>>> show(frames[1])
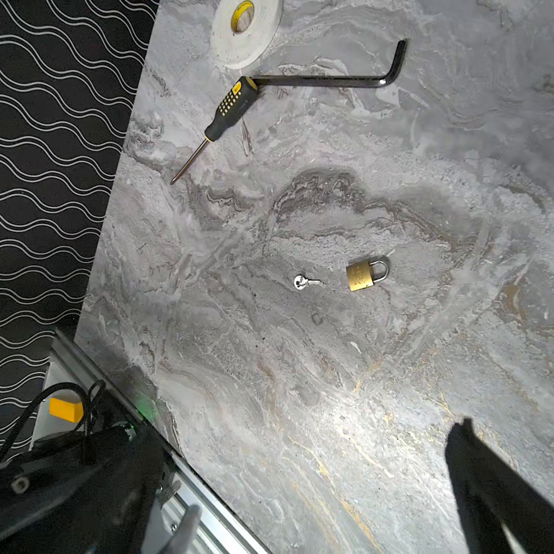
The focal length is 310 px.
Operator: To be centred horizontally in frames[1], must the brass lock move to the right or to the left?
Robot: Left.
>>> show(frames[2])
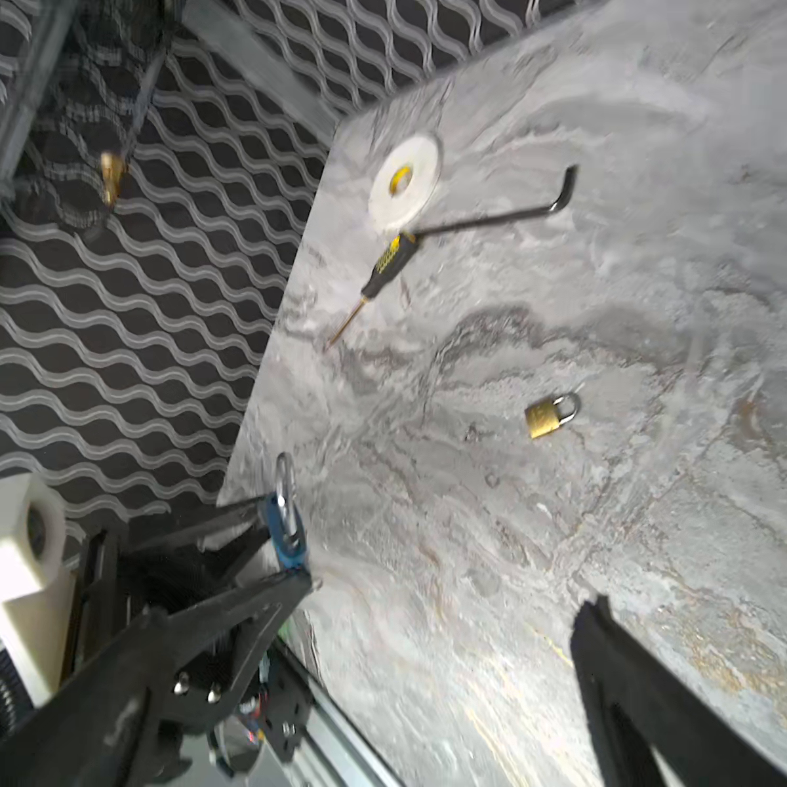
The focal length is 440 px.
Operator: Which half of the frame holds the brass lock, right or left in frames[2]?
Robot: Right.
